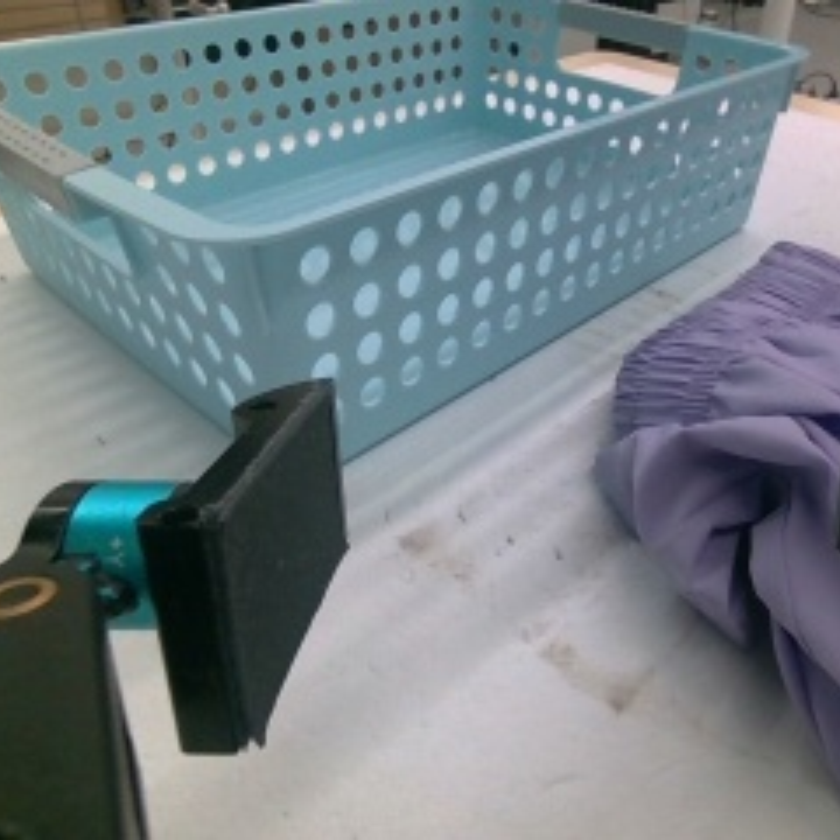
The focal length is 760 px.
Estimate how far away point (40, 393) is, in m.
0.253
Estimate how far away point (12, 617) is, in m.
0.061
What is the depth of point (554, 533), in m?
0.213
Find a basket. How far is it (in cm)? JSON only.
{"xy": [439, 246], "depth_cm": 21.1}
